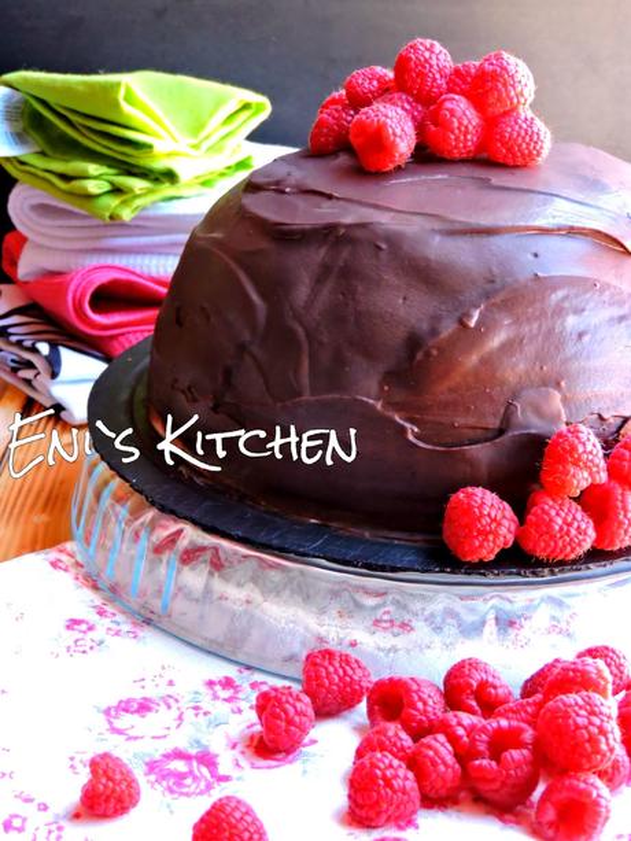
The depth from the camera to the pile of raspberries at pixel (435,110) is 604 mm.
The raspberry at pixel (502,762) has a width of 19 mm.
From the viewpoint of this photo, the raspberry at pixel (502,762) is 521 mm away.
